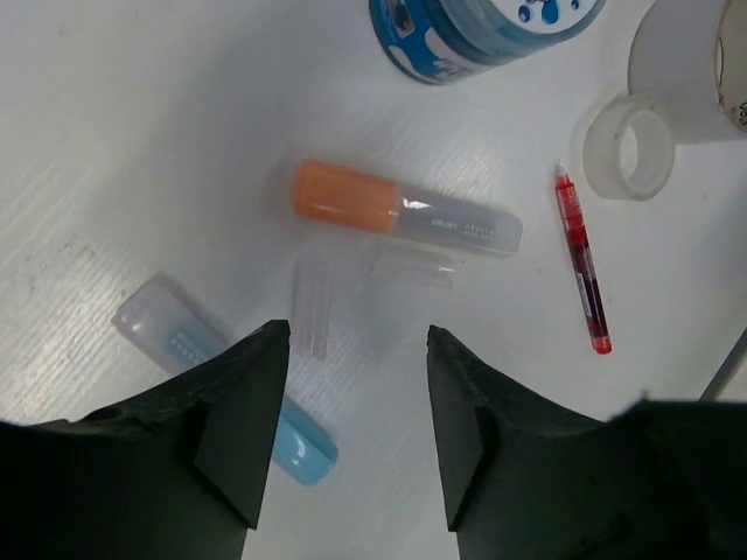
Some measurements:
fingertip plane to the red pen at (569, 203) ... 110 millimetres
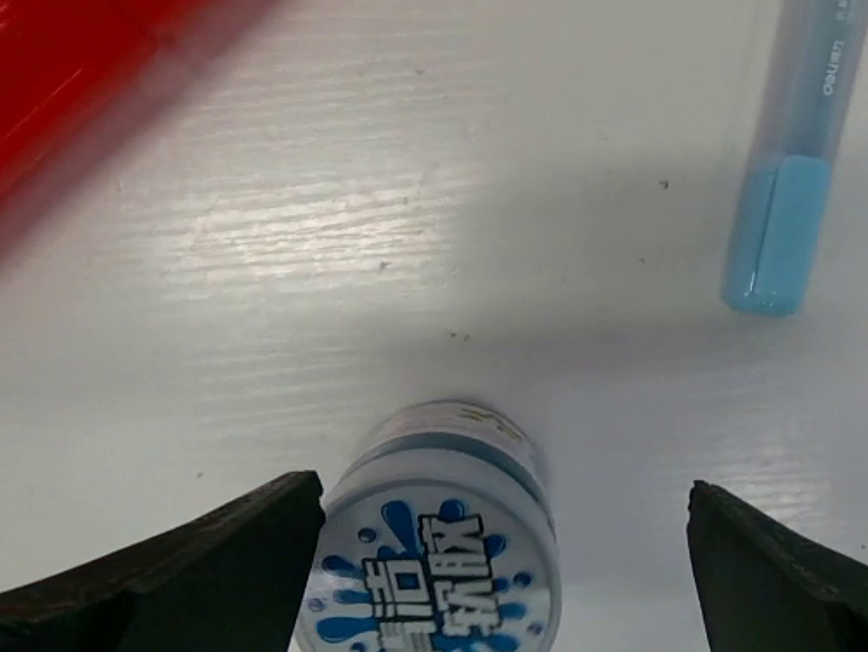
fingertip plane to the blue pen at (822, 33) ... 116 millimetres
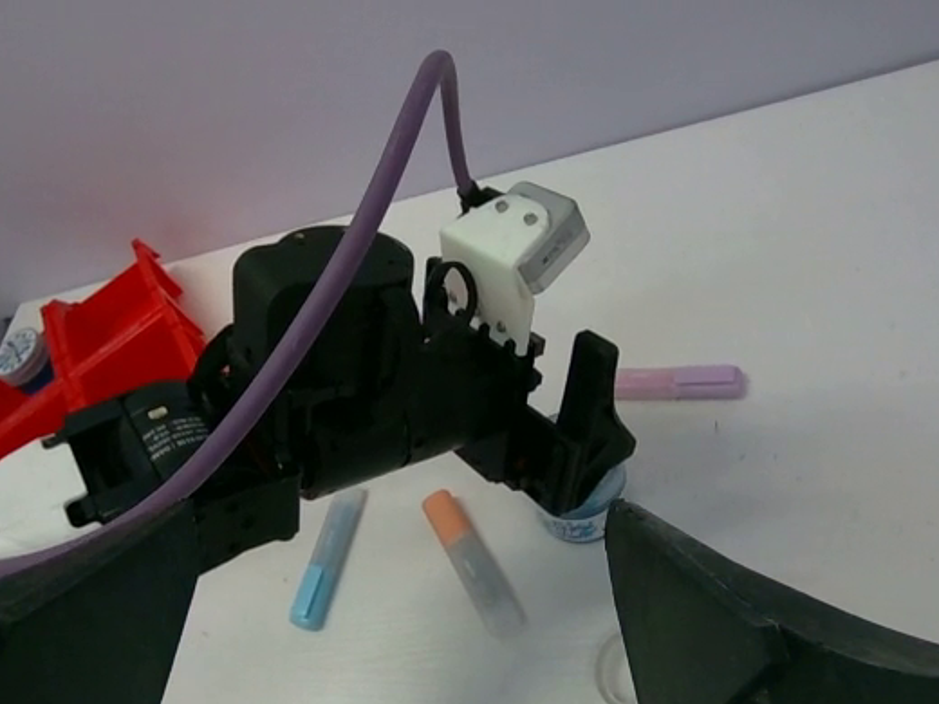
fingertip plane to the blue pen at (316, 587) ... 167 millimetres
